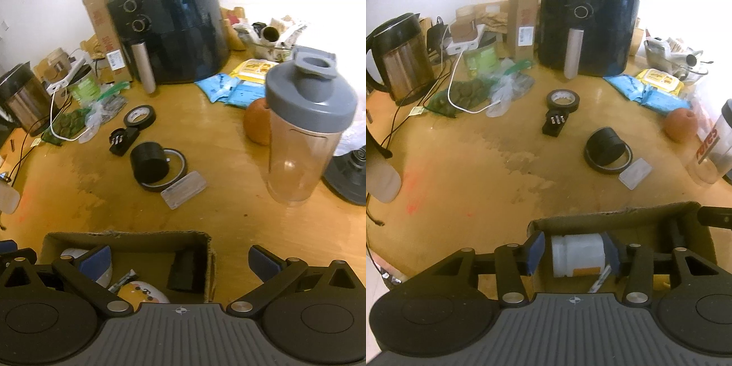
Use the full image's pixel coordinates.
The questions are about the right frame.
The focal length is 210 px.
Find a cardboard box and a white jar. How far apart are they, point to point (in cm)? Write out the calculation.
Cardboard box: at (613, 218), depth: about 25.6 cm
White jar: at (578, 259), depth: about 22.9 cm
Offset across the image: about 6.2 cm
Depth offset = 25.6 - 22.9 = 2.7 cm
Total distance = sqrt(offset across the image^2 + depth offset^2) = sqrt(6.2^2 + 2.7^2) = 6.8 cm
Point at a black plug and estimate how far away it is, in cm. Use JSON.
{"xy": [555, 124], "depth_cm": 36.4}
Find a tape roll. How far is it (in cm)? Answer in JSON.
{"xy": [562, 98], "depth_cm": 44.5}
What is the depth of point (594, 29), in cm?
38.8
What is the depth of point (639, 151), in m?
0.394
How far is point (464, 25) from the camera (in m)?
0.299
